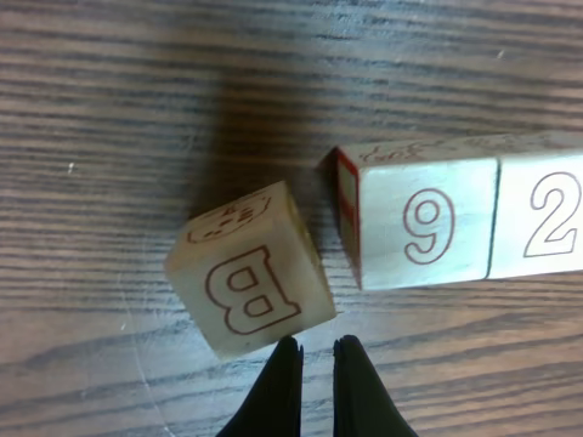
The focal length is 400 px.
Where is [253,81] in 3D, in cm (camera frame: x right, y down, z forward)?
(-1.0, -3.5, 10.2)

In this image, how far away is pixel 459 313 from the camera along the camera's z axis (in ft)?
0.422

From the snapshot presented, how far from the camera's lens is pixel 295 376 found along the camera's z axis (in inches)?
3.01

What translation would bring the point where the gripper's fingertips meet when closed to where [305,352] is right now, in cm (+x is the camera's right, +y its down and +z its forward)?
(0.1, 1.1, 3.6)

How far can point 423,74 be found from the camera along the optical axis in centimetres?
10.3

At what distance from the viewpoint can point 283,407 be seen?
63mm

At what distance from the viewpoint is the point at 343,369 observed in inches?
3.00

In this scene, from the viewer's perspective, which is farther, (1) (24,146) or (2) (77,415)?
(2) (77,415)

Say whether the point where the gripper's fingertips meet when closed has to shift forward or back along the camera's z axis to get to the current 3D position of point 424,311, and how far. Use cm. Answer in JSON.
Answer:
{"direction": "forward", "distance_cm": 3.3}

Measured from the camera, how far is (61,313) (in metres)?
0.122

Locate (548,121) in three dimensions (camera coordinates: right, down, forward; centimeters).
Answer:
(7.3, -2.8, 10.8)

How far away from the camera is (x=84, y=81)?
0.100 m

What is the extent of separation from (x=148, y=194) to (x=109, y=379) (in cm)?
6.5

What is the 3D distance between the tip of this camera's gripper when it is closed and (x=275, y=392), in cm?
2.9

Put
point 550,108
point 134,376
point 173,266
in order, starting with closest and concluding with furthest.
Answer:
point 173,266
point 550,108
point 134,376

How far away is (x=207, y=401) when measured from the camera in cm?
13.5

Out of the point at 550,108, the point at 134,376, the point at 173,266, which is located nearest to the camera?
the point at 173,266

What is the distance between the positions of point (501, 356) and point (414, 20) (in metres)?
0.115

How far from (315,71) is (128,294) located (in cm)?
8.4

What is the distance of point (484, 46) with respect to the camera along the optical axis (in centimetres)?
10.1

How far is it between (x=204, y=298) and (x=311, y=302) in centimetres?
2.3

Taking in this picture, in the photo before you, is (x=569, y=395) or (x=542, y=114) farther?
(x=569, y=395)

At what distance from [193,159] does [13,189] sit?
0.159 ft

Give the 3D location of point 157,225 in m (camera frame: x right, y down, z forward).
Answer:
(-0.038, 0.002, 0.114)

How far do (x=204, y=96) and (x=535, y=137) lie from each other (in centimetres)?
8.6

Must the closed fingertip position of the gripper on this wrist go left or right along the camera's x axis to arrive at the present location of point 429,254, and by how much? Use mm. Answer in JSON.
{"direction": "right", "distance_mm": 27}
